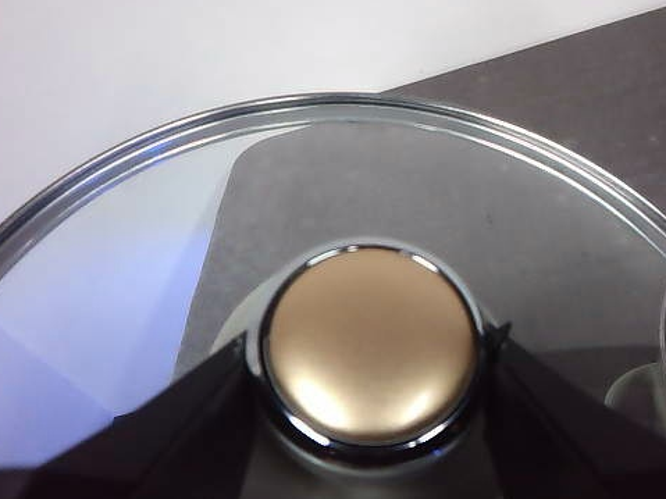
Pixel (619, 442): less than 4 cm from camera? nope
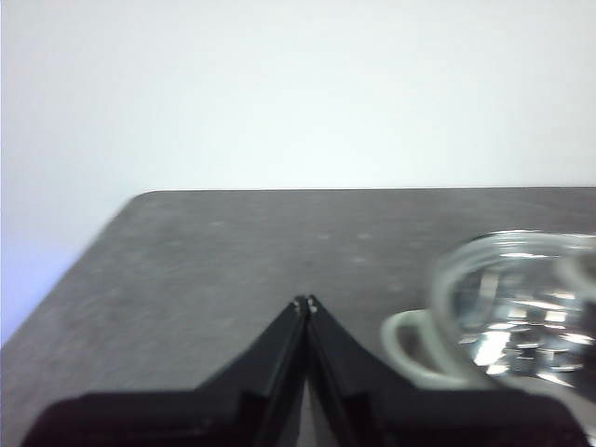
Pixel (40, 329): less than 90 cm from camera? yep
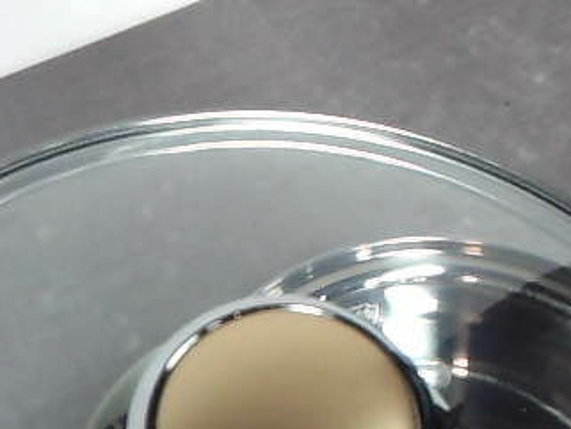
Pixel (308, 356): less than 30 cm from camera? yep
